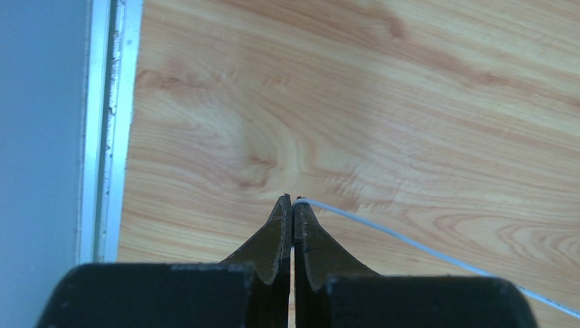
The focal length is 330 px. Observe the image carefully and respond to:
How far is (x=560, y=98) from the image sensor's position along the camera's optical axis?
166mm

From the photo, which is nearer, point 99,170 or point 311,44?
point 311,44

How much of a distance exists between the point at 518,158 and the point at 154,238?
21.4 cm

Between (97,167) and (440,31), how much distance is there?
0.622 ft

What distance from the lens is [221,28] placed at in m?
0.150

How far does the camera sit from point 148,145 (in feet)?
0.559

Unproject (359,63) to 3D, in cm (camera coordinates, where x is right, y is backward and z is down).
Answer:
(3.4, -15.7, -4.9)

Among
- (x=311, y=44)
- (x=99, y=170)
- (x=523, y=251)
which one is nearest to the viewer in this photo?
(x=311, y=44)

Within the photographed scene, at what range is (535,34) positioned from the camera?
0.154m

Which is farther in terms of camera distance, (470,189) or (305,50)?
(470,189)

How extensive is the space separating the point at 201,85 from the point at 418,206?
0.137 meters

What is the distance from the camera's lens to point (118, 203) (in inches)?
7.26

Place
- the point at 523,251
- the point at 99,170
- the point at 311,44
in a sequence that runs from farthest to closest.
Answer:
the point at 523,251 > the point at 99,170 > the point at 311,44

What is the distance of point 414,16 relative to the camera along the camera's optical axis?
0.150 m

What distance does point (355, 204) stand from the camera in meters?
0.186

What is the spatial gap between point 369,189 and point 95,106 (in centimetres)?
15.2

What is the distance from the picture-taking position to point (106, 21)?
0.152 meters

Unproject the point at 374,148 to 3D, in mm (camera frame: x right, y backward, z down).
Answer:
(46, -174, -8)

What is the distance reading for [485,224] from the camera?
0.194 meters

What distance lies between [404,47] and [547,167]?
0.111 metres

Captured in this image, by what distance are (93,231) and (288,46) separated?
158 mm

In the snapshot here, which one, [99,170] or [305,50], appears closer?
[305,50]

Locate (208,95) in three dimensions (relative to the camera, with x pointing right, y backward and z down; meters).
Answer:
(-0.040, -0.162, -0.034)
